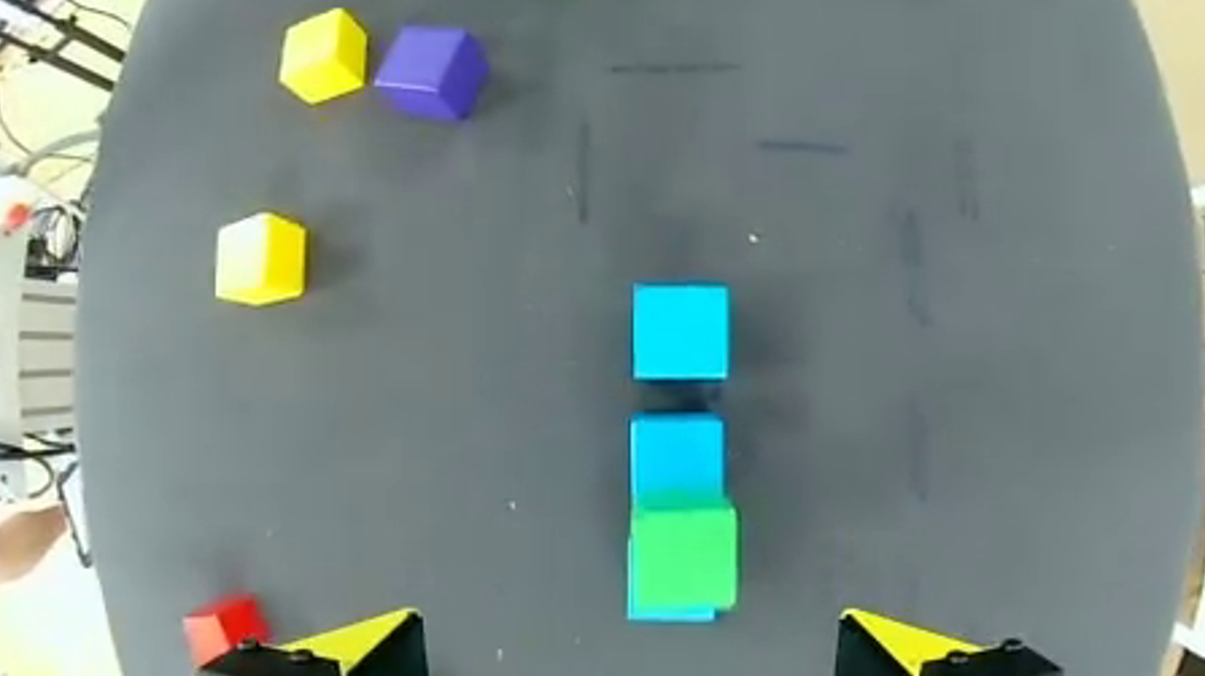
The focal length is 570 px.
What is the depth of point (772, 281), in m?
0.208
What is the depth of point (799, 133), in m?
0.203
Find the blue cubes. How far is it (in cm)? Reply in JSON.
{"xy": [686, 327], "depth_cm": 18.1}
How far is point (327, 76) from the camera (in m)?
0.185
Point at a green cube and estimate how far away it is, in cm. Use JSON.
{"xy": [686, 553], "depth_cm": 15.5}
